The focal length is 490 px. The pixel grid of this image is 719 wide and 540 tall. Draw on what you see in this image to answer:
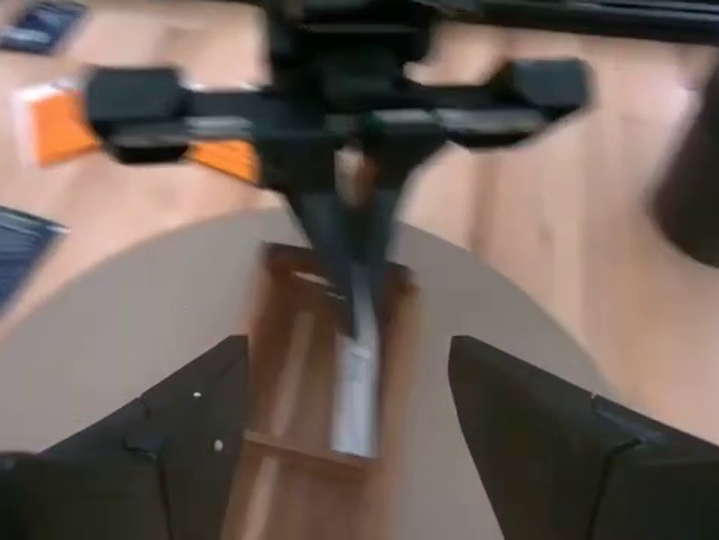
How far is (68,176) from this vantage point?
1.075 ft

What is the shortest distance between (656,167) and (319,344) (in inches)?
10.19

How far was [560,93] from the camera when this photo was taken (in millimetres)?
187

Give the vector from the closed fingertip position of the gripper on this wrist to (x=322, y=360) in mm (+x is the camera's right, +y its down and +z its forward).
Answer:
(-19, 28, 144)

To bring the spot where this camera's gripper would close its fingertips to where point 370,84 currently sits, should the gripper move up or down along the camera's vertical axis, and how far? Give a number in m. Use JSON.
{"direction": "up", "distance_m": 0.084}

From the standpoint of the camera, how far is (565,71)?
0.622 feet

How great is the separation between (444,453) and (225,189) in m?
0.21

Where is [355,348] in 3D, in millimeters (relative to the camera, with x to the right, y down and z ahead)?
(-2, 29, 179)

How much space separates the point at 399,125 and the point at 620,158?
0.24 meters

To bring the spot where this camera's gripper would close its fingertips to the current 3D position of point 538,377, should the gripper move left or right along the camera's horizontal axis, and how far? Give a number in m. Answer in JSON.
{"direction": "right", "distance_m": 0.031}

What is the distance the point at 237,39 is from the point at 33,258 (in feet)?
0.81

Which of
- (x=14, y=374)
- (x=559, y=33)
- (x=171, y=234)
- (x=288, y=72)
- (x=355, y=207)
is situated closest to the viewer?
(x=288, y=72)

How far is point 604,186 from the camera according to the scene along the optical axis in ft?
1.10

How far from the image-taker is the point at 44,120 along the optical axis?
0.35 m

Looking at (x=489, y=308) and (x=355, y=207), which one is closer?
(x=355, y=207)

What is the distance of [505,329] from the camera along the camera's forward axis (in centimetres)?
27.7

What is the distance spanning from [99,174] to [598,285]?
1.096 ft

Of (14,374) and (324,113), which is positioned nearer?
(324,113)

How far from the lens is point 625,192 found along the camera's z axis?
333 millimetres

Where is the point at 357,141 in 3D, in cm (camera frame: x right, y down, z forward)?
(-0.1, -4.8, 18.3)

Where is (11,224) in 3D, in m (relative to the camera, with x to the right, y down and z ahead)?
(-0.233, -0.031, 0.300)

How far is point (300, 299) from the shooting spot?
252mm

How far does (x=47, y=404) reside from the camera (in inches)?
9.64

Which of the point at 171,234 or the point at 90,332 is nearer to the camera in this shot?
the point at 90,332

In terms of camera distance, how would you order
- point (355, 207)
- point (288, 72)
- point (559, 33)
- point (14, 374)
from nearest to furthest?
point (288, 72) → point (355, 207) → point (14, 374) → point (559, 33)

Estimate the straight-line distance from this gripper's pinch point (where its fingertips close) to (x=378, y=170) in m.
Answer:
0.09

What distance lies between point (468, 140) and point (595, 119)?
7.54 inches
